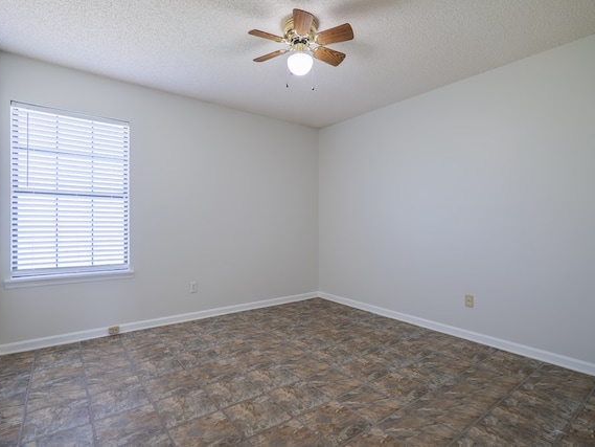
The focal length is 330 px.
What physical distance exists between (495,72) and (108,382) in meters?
4.12

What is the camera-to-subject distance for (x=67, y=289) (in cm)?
297

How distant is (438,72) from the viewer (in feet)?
10.3

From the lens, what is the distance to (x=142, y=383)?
90.3 inches

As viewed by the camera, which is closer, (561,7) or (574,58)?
(561,7)

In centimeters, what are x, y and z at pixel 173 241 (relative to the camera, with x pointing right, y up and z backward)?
(-139, -20, -361)

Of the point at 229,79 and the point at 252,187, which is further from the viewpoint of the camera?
the point at 252,187

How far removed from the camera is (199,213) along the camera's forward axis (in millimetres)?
3797

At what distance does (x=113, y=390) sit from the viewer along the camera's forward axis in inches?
86.2

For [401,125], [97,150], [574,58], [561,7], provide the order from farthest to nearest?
[401,125]
[97,150]
[574,58]
[561,7]

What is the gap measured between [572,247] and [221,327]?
10.6 feet

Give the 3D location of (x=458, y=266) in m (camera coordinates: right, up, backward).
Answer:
(1.61, -0.43, -3.35)

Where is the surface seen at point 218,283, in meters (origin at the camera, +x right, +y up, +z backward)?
(-0.97, -0.72, -3.94)

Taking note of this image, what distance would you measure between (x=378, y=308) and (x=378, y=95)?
2507 mm

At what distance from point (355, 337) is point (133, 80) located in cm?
339

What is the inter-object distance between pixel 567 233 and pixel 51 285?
439cm

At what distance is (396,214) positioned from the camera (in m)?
3.91

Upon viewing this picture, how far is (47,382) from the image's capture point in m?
2.27

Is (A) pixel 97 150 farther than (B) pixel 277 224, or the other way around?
(B) pixel 277 224

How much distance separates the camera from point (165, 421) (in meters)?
1.88

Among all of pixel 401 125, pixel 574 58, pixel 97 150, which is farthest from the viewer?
pixel 401 125

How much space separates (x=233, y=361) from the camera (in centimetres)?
269

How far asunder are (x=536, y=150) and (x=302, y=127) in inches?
113
